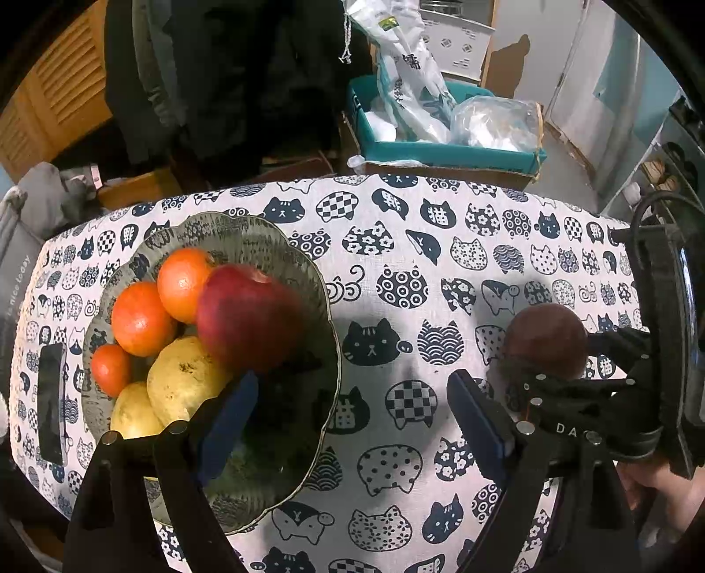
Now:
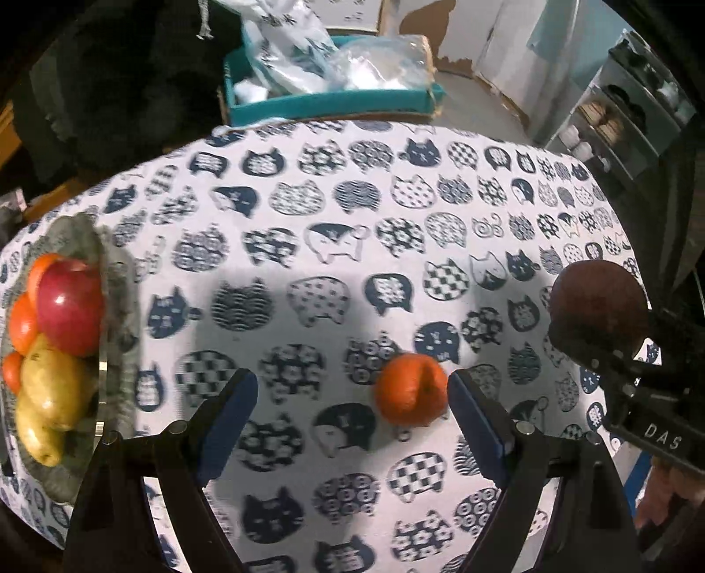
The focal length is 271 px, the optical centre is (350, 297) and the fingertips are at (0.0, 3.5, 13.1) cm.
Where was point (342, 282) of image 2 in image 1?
[504, 331]
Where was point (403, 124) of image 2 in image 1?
[535, 196]
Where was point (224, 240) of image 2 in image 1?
[424, 283]
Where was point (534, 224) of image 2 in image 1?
[615, 291]
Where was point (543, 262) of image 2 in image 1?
[619, 324]
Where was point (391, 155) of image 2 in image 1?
[529, 225]
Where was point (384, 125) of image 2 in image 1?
[523, 196]
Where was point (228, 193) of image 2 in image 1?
[415, 237]
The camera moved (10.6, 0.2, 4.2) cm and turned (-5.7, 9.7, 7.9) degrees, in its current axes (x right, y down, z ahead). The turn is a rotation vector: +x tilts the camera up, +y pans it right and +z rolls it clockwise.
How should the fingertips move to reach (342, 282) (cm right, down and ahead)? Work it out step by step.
Match in image 1: (504, 331)
Lens distortion: too large to triangulate
Depth by eye ≈ 18.8 cm
Right of the camera = (x − centre x) × depth ÷ focal length = (342 − 350) × 18.8 ÷ 271 = -0.6 cm
Down from the camera = (y − centre y) × depth ÷ focal length = (282 − 297) × 18.8 ÷ 271 = -1.0 cm
From the fingertips = (right, down, depth) − fingertips = (-0.6, -1.0, 18.8) − (0.0, 3.5, 13.1) = (-0.6, -4.5, 5.7) cm
Between the fingers? no
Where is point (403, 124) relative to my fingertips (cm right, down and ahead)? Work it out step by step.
Match in image 1: (535, 196)
Lens distortion: too large to triangulate
Depth by eye ≈ 23.8 cm
Right of the camera ≈ 5.6 cm
Down from the camera ≈ -18.1 cm
From the fingertips = (right, down, depth) − fingertips = (5.6, -18.1, 23.8) − (0.0, 3.5, 13.1) = (5.6, -21.6, 10.7) cm
Between the fingers? no
